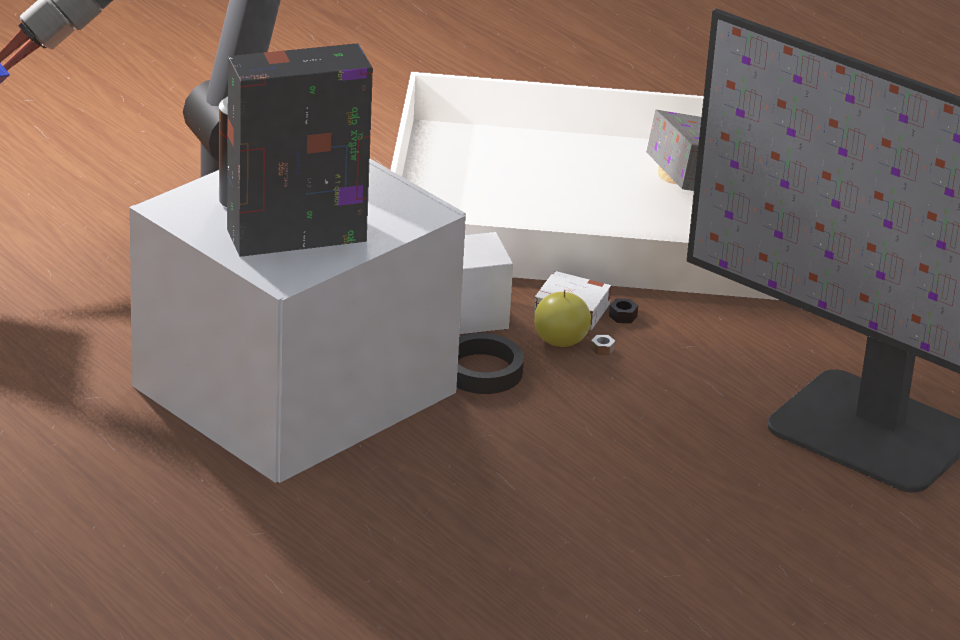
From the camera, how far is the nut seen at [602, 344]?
3.73m
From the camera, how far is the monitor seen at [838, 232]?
3.52m
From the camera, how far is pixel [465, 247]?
3.75m
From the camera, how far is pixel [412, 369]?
3.57m
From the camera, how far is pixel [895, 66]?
4.43m
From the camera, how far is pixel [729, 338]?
3.78m
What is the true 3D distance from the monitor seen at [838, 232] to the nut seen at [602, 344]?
0.37m
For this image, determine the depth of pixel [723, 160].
3.58m
